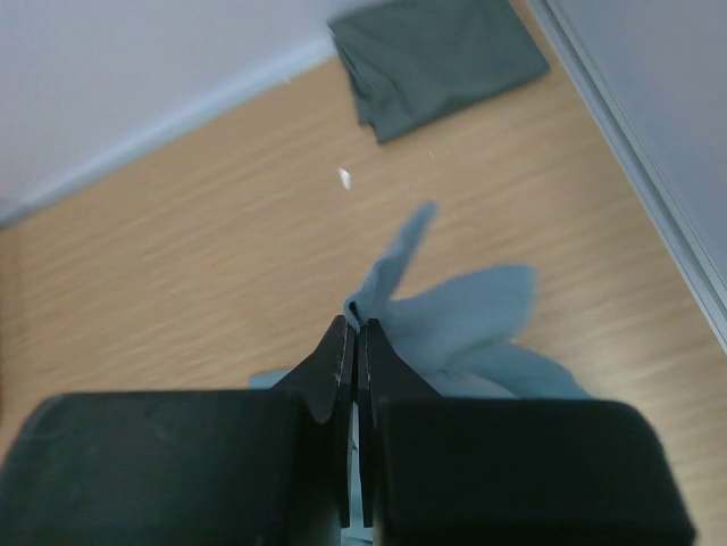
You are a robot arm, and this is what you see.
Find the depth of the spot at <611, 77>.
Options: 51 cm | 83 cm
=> 51 cm
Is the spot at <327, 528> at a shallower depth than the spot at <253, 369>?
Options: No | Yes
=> Yes
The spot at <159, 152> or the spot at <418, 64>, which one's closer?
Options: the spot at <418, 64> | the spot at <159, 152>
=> the spot at <418, 64>
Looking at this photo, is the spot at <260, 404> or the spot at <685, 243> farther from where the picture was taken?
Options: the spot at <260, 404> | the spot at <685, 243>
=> the spot at <685, 243>
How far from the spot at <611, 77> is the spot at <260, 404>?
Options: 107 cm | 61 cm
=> 61 cm
